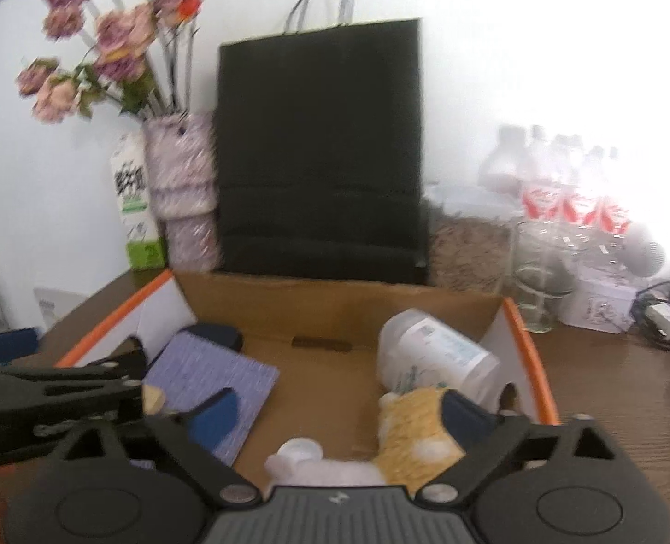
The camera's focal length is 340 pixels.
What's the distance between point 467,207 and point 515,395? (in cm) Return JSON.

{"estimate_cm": 21.6}

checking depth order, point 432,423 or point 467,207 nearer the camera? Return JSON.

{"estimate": "point 432,423"}

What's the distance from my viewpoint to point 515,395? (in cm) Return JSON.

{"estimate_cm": 19.4}

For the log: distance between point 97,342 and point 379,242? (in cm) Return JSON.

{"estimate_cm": 30.9}

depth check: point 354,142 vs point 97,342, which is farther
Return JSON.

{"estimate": "point 354,142"}

